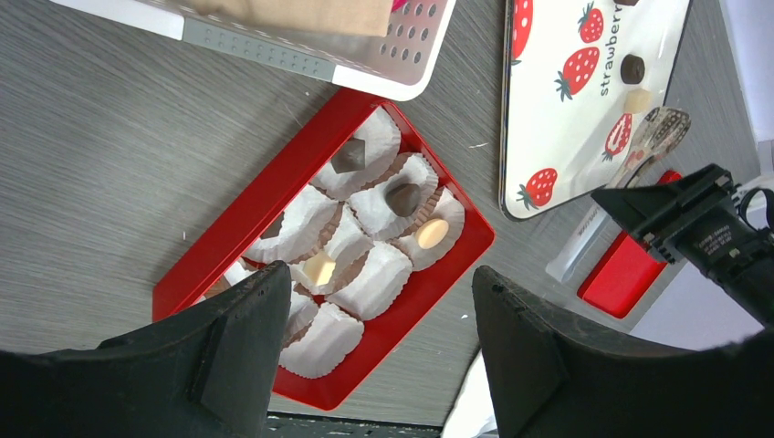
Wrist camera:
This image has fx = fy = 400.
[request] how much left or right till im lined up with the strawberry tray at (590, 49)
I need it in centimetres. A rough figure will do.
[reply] Right 22 cm.
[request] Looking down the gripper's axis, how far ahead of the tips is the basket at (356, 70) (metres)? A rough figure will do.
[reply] 0.14 m.
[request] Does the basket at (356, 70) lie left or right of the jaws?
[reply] Left.
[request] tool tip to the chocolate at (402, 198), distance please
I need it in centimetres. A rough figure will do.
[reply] 23 cm.
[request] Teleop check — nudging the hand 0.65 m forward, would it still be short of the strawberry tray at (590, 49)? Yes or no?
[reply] No.
